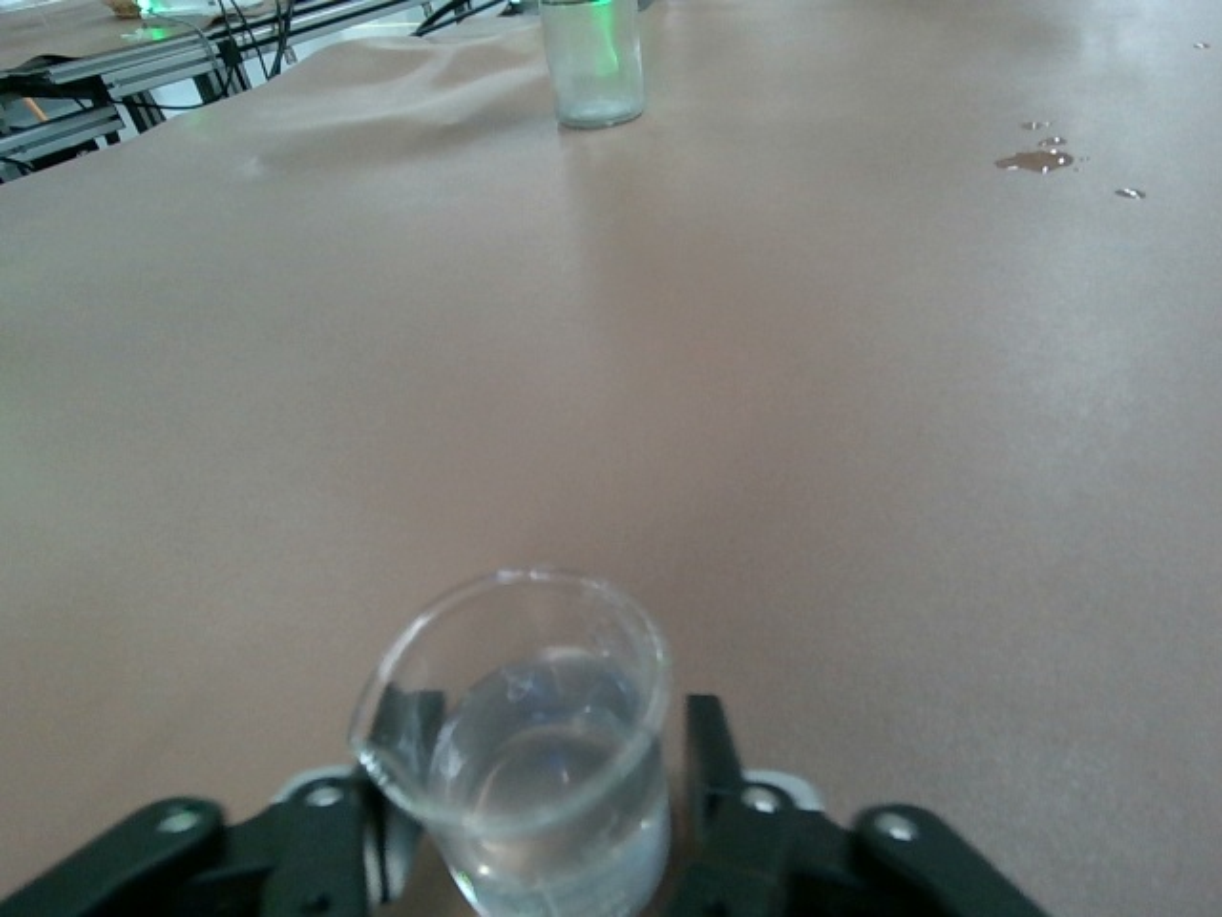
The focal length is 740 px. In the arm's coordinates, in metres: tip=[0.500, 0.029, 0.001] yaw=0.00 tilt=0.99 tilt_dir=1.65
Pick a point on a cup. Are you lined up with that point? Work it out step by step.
Cup: pixel (506, 721)
Going straight down, the gripper lands at: (567, 730)
Offset right in the picture: about -0.012 m
Offset up in the picture: about -0.001 m
Picture right, in the arm's axes = (cos(yaw), sin(yaw)) = (cos(0.00), sin(0.00)) = (1.000, 0.000)
Picture up, in the arm's axes = (-sin(yaw), cos(yaw)) = (0.000, 1.000)
Move = offset right * picture right + offset up * picture up = -0.012 * (1.000, 0.000) + (-0.001) * (0.000, 1.000) = (-0.012, -0.001) m
Target = tip + move = (0.500, 0.029) + (-0.012, -0.001) = (0.488, 0.028) m
Length of the move = sqrt((-0.012)^2 + (-0.001)^2) = 0.012 m
Lined up (within 0.02 m)? 0.012 < 0.02, so yes
